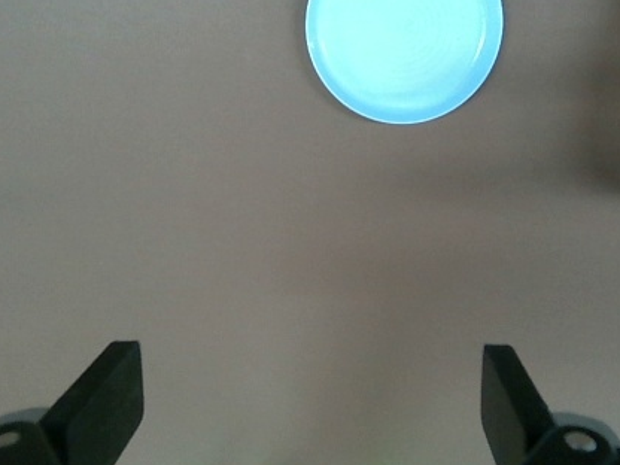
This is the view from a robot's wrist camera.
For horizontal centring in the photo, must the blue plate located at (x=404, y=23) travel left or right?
left
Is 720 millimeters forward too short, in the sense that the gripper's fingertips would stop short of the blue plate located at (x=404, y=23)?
Nope
